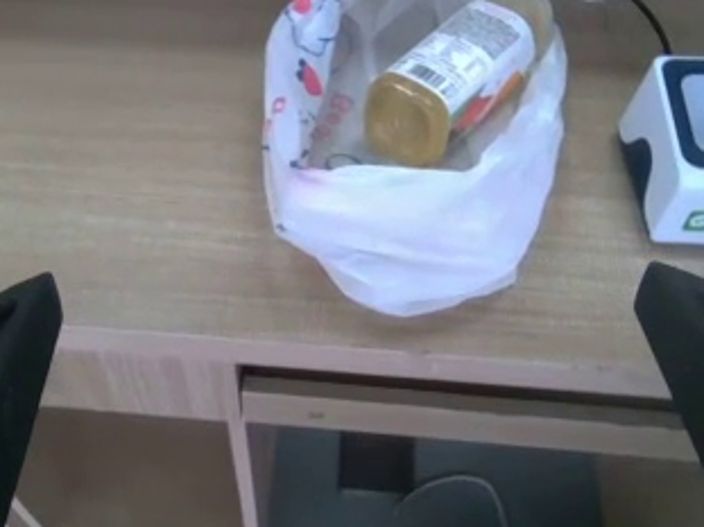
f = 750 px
- Say which is more distant from the camera: the bag located at (415, 234) or the bottle located at (460, 75).
[A] the bag
[B] the bottle
- B
- Width across the bottle located at (460, 75), please.
[A] 6.7 centimetres
[B] 4.2 centimetres
- A
